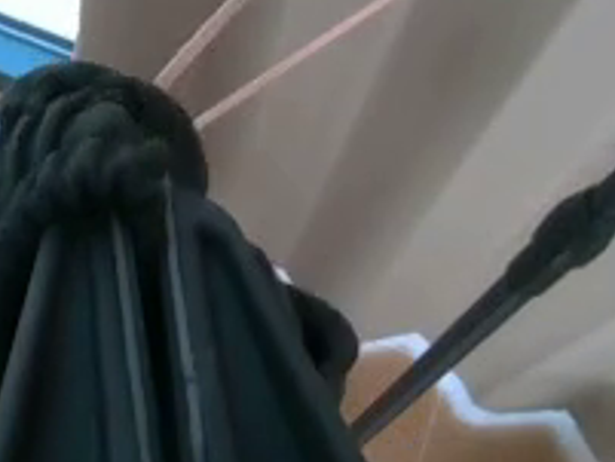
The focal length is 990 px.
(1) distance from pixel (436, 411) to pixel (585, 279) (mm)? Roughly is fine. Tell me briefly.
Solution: distance from pixel (436, 411) to pixel (585, 279) is roughly 394 mm
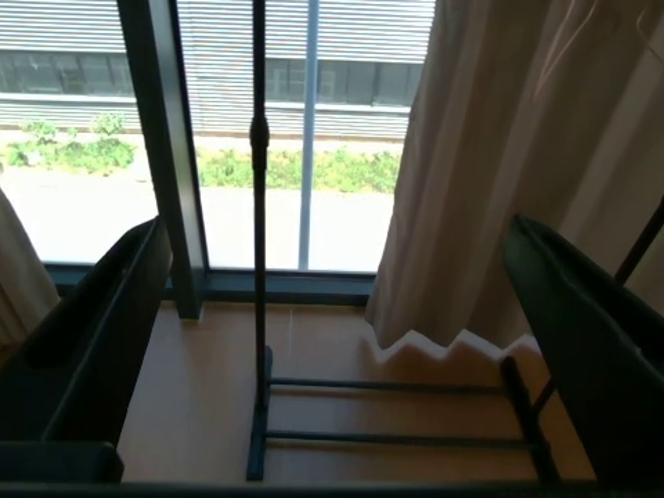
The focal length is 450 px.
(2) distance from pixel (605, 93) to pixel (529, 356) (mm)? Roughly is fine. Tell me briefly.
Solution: distance from pixel (605, 93) to pixel (529, 356) is roughly 853 mm
